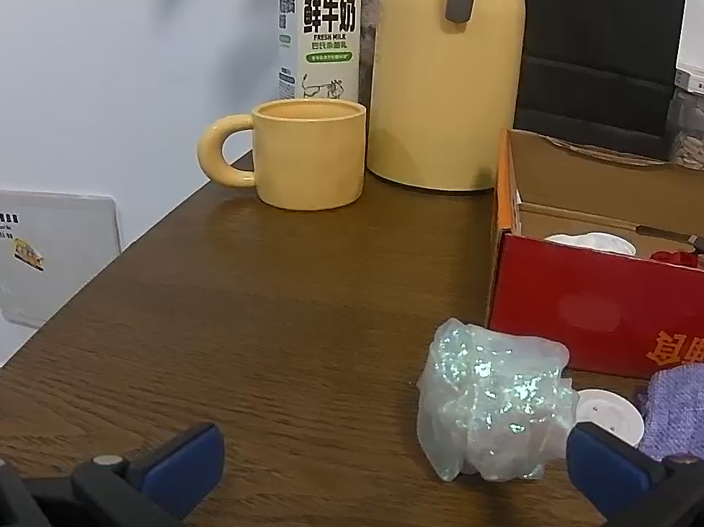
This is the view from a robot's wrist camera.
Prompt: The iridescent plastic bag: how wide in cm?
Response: 5.6 cm.

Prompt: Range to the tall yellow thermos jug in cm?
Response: 41.5 cm.

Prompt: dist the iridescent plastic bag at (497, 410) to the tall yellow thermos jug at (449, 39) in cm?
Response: 34.8 cm.

